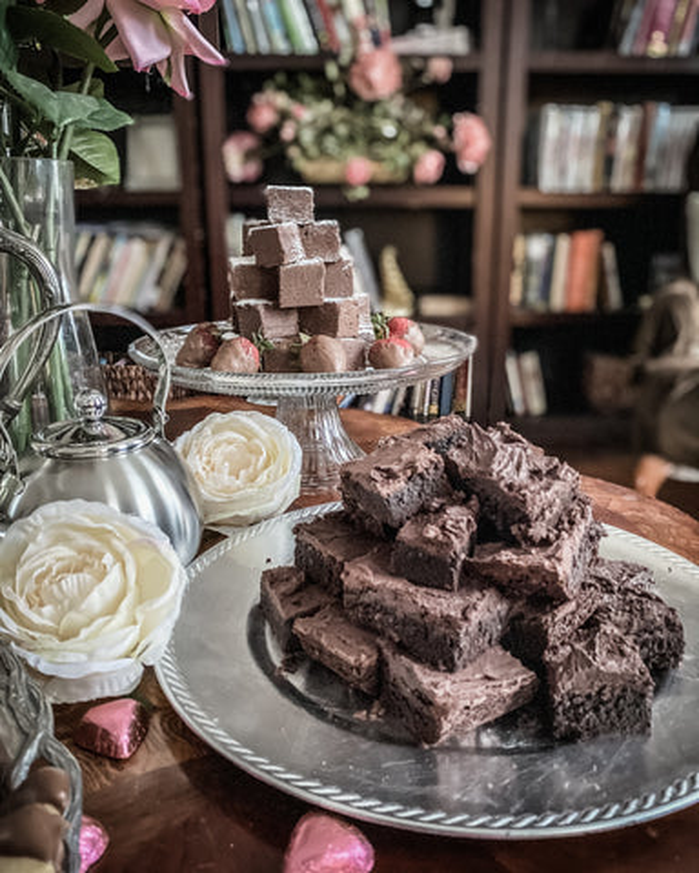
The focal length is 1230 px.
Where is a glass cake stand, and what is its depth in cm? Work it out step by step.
Pixel: (315, 391)
Endpoints: (137, 362), (468, 391)
Size in the image = sqrt((468 - 137)^2 + (391 - 362)^2) = 332 px
Real size ≈ 26.4 cm
Depth = focal length * real size / size in the image = 1230 * 26.4 / 332 = 97.8 cm
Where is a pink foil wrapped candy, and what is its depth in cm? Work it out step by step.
Pixel: (113, 728)
Endpoints: (75, 739), (146, 719)
Size in the image = sqrt((146 - 75)^2 + (739 - 719)^2) = 74 px
Real size ≈ 3.9 cm
Depth = focal length * real size / size in the image = 1230 * 3.9 / 74 = 64.8 cm
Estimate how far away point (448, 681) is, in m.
0.64
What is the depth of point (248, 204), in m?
1.80
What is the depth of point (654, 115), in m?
1.83
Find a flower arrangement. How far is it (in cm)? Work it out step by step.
Pixel: (355, 126)
Endpoints: (228, 137), (483, 124)
Size in the image = sqrt((483 - 228)^2 + (137 - 124)^2) = 255 px
Real size ≈ 36.7 cm
Depth = focal length * real size / size in the image = 1230 * 36.7 / 255 = 177.0 cm
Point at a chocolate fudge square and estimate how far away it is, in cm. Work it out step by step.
Pixel: (423, 613)
Endpoints: (343, 584), (497, 641)
Size in the image = sqrt((497 - 343)^2 + (641 - 584)^2) = 164 px
Real size ≈ 9.0 cm
Depth = focal length * real size / size in the image = 1230 * 9.0 / 164 = 67.5 cm
